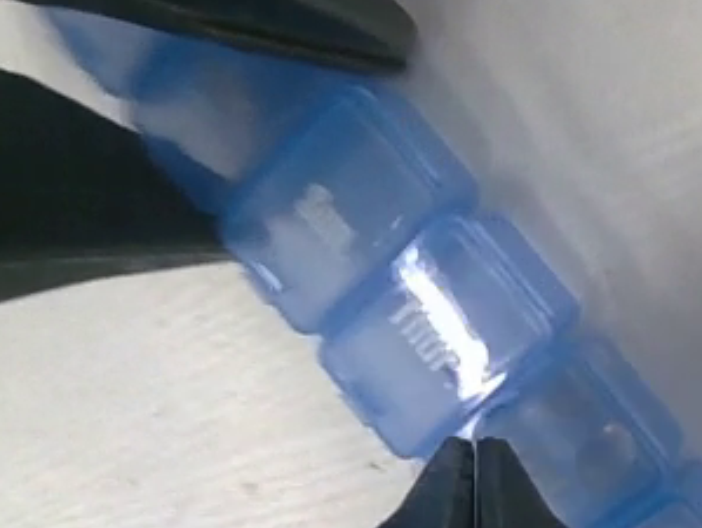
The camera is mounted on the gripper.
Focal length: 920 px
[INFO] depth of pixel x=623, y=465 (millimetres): 141
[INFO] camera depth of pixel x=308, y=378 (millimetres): 200
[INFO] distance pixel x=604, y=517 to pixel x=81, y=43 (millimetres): 124
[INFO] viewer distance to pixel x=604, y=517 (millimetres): 142
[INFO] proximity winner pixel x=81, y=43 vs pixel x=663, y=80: pixel x=663, y=80
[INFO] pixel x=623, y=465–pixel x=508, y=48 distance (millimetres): 76
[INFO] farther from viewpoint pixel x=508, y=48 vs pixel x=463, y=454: pixel x=508, y=48
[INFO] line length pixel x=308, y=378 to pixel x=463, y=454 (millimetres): 72
